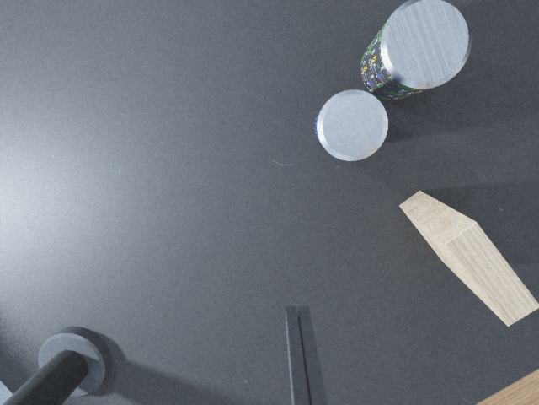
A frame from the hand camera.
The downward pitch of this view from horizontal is 78°.
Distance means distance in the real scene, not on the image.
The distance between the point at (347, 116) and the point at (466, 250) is 13.2 centimeters.
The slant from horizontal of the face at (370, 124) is 0°.
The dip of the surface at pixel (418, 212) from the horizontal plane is 90°.
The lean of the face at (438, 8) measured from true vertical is 90°.
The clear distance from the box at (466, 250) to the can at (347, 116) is 8.3 centimeters.
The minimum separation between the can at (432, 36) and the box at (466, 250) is 10.1 centimeters.
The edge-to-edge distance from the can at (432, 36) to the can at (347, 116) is 2.1 centimeters.
